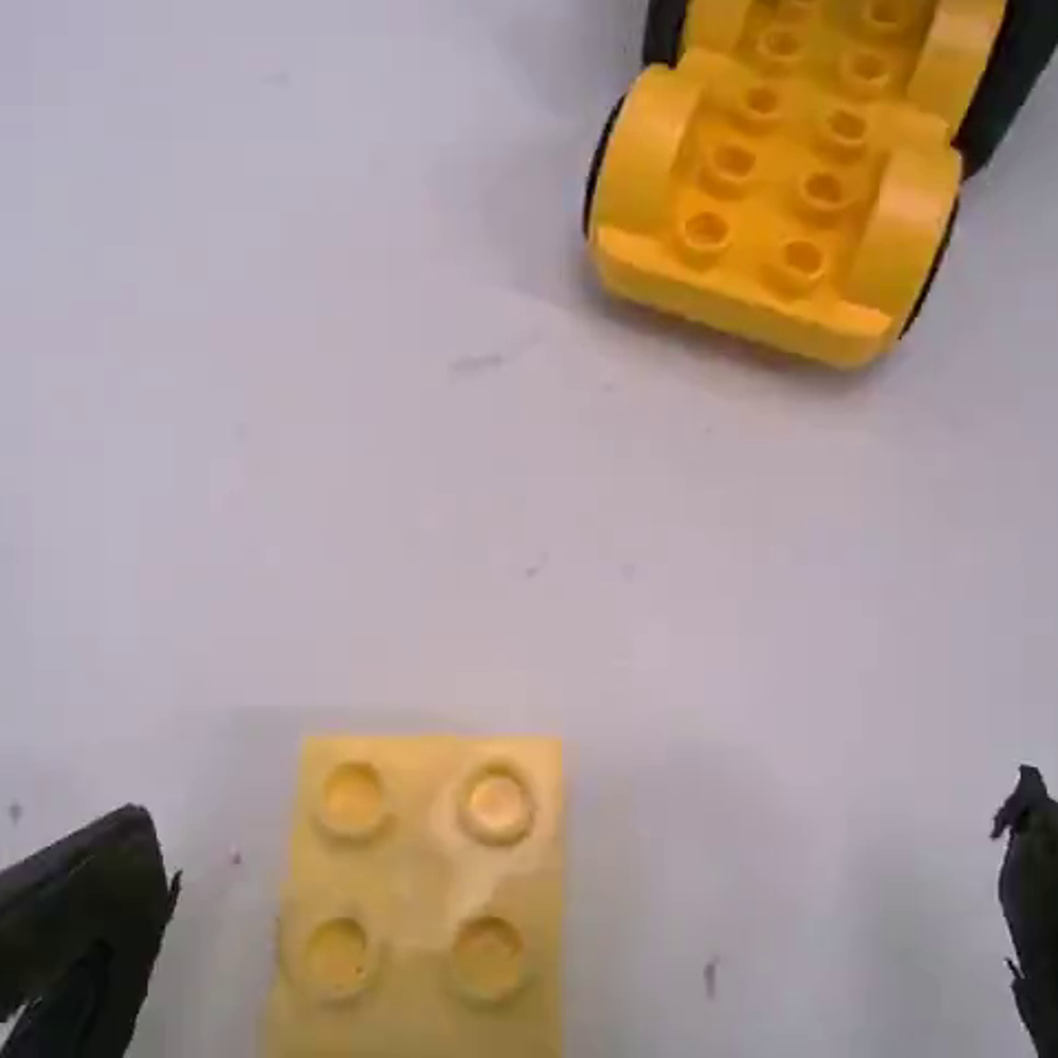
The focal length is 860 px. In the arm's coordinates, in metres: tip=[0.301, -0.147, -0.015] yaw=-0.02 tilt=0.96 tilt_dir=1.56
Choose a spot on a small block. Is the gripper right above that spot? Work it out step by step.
Small block: pixel (417, 880)
Where the gripper would land: (588, 879)
Gap right in the image ≈ -0.019 m
Gap up in the image ≈ -0.003 m
Image right, in the arm's axes = (cos(yaw), sin(yaw)) = (cos(-0.02), sin(-0.02)) = (1.000, -0.020)
Image up, in the arm's axes = (-sin(yaw), cos(yaw)) = (0.020, 1.000)
Move = gap right * image right + gap up * image up = -0.019 * (1.000, -0.020) + (-0.003) * (0.020, 1.000) = (-0.019, -0.003) m
Target = tip + move = (0.301, -0.147) + (-0.019, -0.003) = (0.282, -0.150) m
Distance to move = sqrt((-0.019)^2 + (-0.003)^2) = 0.019 m
Lined up (within 0.02 m)? 0.019 < 0.02, so yes
